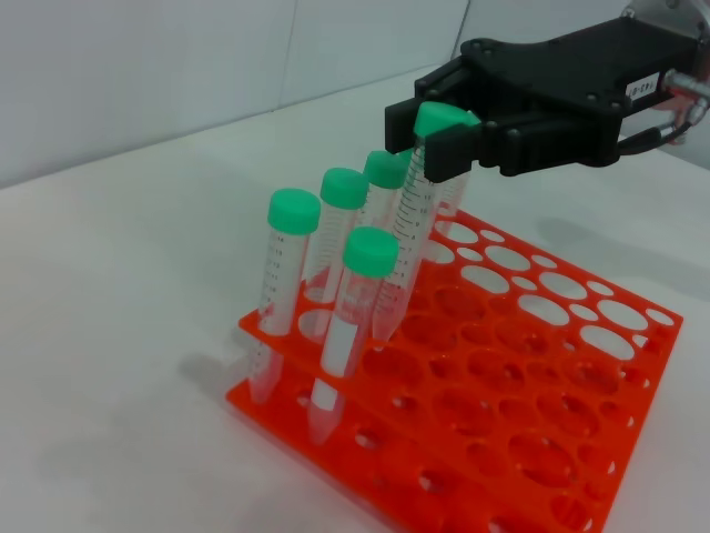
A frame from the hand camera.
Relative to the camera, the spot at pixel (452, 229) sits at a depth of 17.3 inches.
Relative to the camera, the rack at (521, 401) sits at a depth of 11.6 inches.
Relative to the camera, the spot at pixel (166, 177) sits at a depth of 18.7 inches.
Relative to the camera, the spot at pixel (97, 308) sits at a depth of 13.6 inches.
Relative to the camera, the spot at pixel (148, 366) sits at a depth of 12.6 inches.
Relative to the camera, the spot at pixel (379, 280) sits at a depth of 10.0 inches.
